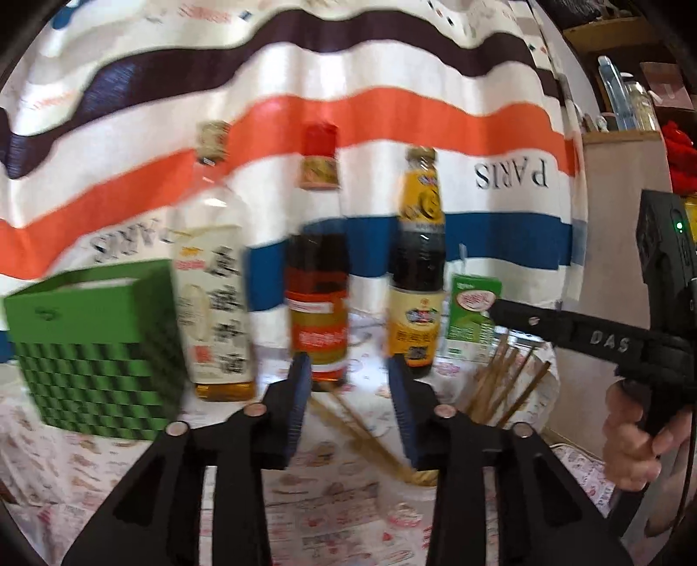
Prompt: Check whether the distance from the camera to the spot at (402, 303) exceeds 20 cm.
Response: Yes

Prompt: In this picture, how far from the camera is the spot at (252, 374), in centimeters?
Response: Approximately 23 cm

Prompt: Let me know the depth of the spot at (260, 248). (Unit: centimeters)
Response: Approximately 24 cm

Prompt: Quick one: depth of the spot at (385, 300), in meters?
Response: Approximately 0.29 m

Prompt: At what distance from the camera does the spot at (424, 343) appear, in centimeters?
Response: Approximately 27 cm

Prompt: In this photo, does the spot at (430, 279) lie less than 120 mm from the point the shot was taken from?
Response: No

